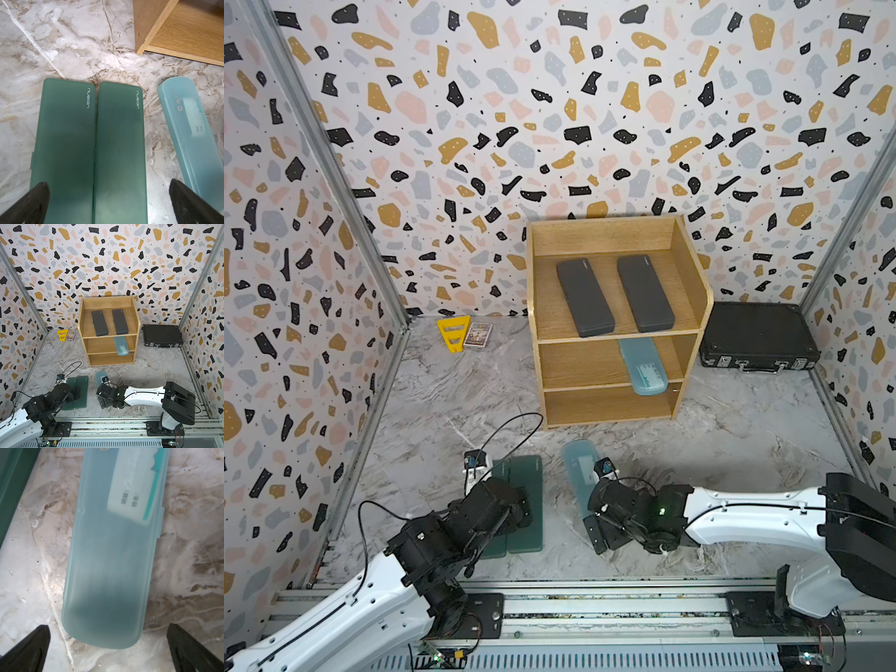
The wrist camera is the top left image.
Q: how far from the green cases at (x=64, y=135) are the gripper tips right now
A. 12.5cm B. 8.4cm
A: B. 8.4cm
